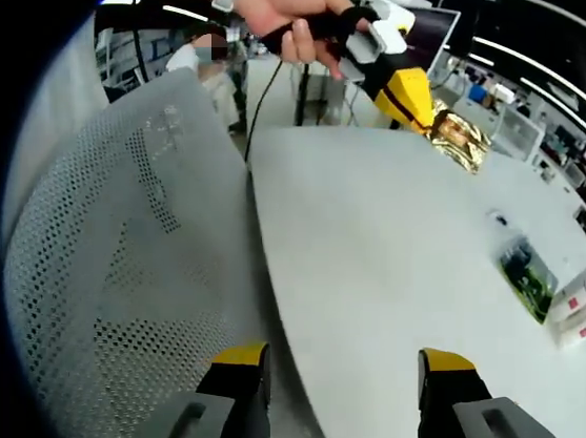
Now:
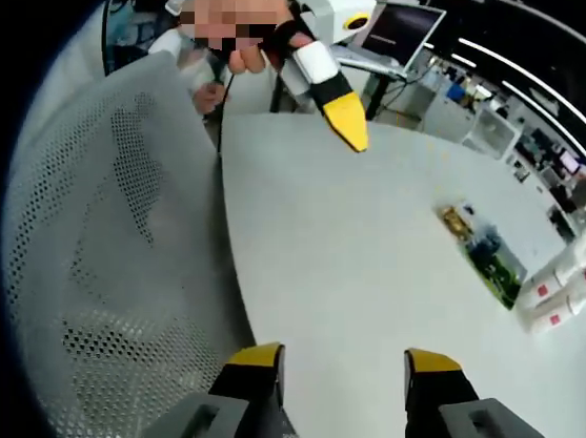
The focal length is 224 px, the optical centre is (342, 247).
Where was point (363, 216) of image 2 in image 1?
[400, 233]
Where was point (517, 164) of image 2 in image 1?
[542, 164]
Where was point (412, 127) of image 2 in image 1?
hidden
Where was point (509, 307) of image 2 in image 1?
[541, 320]
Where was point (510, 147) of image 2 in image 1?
[536, 147]
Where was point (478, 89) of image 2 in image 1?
[497, 88]
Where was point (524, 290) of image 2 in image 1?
[555, 302]
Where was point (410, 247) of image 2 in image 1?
[447, 263]
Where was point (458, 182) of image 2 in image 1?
[489, 190]
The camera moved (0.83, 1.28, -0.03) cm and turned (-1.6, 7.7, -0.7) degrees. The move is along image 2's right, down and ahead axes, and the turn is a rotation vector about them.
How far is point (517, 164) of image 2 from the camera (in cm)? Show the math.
In image 1: (542, 164)
Lens distortion: too large to triangulate
Depth by eye ≈ 161.4 cm
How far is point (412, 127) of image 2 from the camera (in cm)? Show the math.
In image 1: hidden, so can't triangulate
Depth by eye ≈ 271.8 cm
